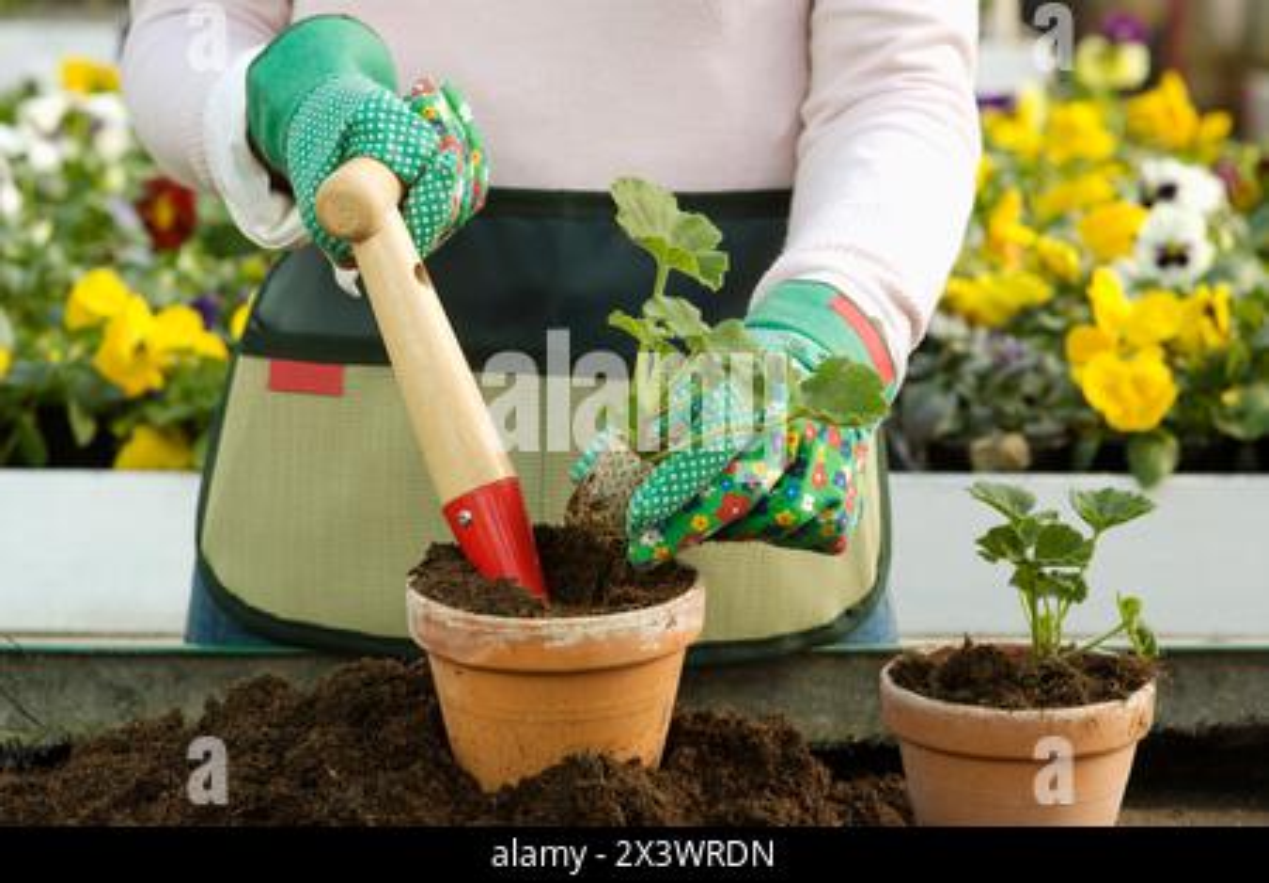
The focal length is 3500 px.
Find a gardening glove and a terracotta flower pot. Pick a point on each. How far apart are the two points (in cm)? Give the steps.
Gardening glove: at (762, 447), depth ~ 159.2 cm
Terracotta flower pot: at (554, 684), depth ~ 156.2 cm
Offset in the image plane ~ 14.1 cm
Depth offset = 159.2 - 156.2 = 3.0 cm
Total distance = sqrt(offset in the image plane**2 + depth offset**2) = sqrt(14.1**2 + 3.0**2) = 14.4 cm
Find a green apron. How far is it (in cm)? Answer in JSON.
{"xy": [362, 464], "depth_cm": 199.8}
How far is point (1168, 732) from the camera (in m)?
1.872
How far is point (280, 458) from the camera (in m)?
2.025
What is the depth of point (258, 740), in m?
1.655
